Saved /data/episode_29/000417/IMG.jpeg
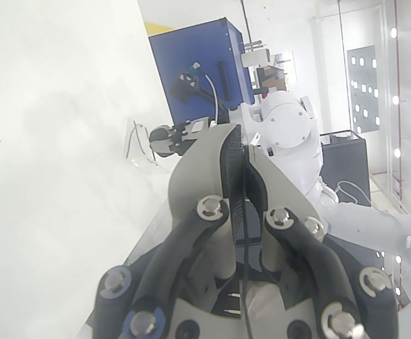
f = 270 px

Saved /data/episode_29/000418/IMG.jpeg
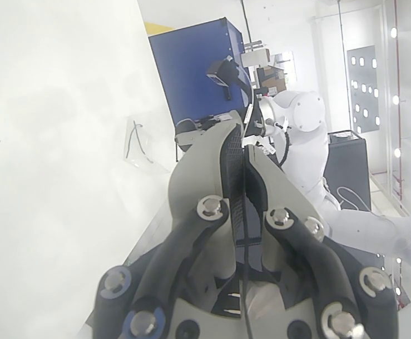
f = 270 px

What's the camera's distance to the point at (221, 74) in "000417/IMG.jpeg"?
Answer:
about 0.916 m
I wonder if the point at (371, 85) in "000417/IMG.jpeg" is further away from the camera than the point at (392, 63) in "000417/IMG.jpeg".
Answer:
yes
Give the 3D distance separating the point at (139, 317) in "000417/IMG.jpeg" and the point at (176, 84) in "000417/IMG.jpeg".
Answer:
about 0.372 m
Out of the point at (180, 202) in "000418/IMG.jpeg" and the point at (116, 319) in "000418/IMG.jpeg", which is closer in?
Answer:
the point at (116, 319) in "000418/IMG.jpeg"
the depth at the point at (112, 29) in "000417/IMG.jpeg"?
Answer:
about 0.497 m
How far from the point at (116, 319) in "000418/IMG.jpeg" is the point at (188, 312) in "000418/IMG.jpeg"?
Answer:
about 0.019 m
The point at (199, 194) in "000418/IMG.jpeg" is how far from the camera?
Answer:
about 0.106 m
